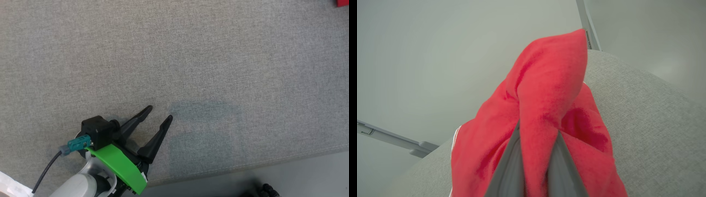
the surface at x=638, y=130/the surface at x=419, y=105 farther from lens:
the surface at x=419, y=105
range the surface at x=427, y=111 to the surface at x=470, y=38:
0.383 m
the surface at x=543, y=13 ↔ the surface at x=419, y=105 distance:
0.606 m
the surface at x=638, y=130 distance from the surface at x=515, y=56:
0.478 m
